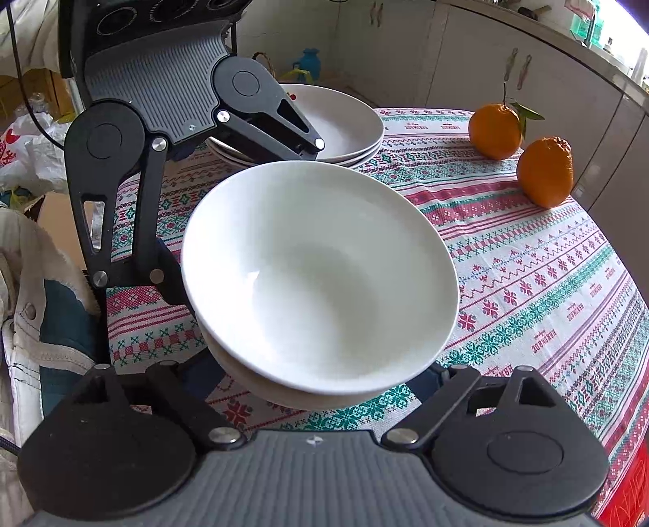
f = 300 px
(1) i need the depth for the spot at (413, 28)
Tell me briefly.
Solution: Around 95.1 cm.
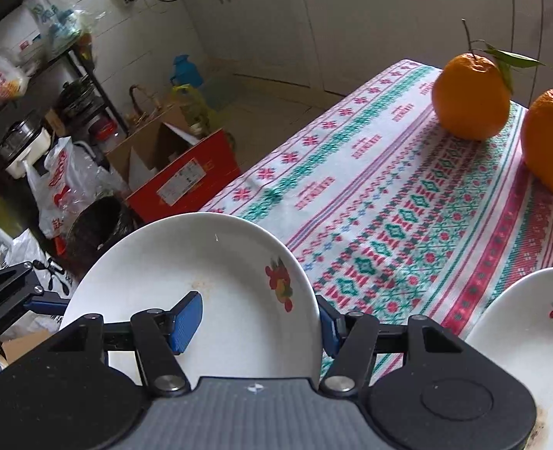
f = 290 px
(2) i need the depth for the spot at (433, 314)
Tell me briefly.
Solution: Around 14.9 cm.
